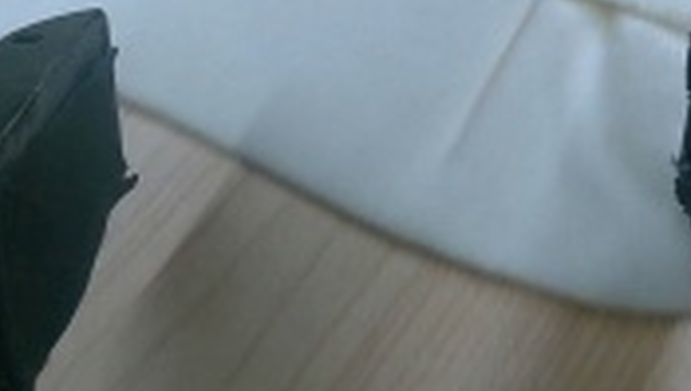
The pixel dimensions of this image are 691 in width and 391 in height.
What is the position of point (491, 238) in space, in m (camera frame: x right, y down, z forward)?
(0.019, 0.005, 0.114)

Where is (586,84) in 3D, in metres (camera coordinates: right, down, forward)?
(0.034, -0.016, 0.121)

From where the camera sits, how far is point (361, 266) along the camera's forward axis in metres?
0.115

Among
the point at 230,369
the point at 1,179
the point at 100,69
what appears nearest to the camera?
the point at 1,179

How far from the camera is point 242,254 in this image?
116 millimetres

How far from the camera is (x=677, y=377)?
109mm

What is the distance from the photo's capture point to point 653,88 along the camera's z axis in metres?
0.120

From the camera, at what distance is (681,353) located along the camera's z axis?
0.360 ft

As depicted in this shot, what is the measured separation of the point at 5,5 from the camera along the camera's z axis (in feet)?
0.421

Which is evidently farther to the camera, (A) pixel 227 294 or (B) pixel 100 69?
(A) pixel 227 294

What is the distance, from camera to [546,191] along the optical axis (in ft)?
0.381

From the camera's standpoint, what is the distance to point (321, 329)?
4.42 inches

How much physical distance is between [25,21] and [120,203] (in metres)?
0.034

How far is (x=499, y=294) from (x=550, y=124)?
25 millimetres

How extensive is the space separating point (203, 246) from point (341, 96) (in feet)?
0.092

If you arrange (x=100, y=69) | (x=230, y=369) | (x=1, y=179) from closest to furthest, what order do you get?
(x=1, y=179)
(x=100, y=69)
(x=230, y=369)

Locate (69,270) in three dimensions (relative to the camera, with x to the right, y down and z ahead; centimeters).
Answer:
(-2.7, 0.7, 8.4)

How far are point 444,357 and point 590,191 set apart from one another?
30mm

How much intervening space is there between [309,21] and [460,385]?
0.179ft

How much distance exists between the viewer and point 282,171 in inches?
4.67

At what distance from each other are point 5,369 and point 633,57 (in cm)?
9.2

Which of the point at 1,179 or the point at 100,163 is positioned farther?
the point at 100,163

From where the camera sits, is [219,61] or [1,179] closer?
[1,179]
